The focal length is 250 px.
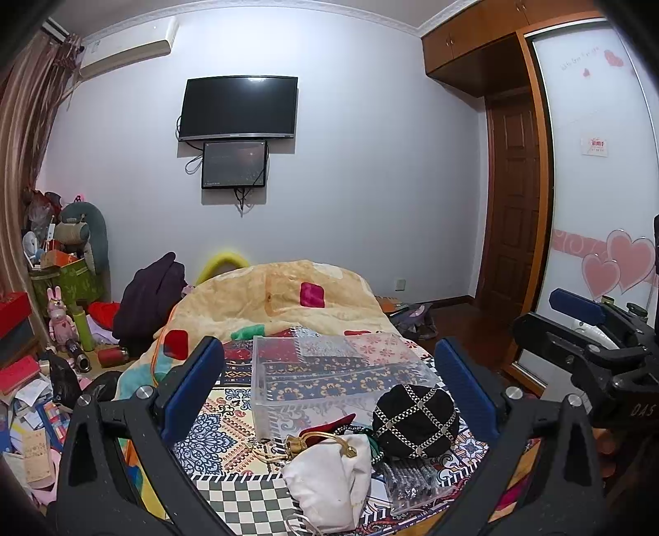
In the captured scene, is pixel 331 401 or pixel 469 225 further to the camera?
pixel 469 225

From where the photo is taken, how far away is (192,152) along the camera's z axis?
130.4cm

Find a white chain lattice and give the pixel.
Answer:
[416, 420]

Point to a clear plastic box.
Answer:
(329, 371)

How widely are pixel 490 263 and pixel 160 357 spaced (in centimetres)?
242.3

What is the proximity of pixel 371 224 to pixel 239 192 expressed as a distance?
933 mm

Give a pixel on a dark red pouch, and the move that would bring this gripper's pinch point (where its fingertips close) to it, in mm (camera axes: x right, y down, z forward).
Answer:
(325, 429), offset (-5, 141, 102)

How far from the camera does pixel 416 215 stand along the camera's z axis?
1865 millimetres

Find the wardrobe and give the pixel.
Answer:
[597, 205]

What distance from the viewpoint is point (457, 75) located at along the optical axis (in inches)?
57.16

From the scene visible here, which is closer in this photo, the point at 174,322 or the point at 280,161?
the point at 174,322

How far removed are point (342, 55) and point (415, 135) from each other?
0.846 meters

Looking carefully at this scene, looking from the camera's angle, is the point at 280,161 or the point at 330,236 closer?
the point at 280,161

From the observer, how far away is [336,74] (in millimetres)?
1416

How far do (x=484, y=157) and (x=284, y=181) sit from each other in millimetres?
1859

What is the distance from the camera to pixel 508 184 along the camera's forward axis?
5.554 feet

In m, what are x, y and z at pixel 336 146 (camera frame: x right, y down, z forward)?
(0.046, -0.797, 1.562)

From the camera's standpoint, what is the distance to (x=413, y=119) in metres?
1.662

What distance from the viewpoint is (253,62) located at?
4.063 feet

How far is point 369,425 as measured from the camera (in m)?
0.300

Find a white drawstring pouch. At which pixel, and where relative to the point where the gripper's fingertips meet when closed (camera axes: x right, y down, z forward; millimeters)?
(329, 483), offset (0, 169, 43)

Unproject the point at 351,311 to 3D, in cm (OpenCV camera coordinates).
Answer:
(7.4, 15.2, 83.4)

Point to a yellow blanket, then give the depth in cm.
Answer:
[288,297], 81.0 cm
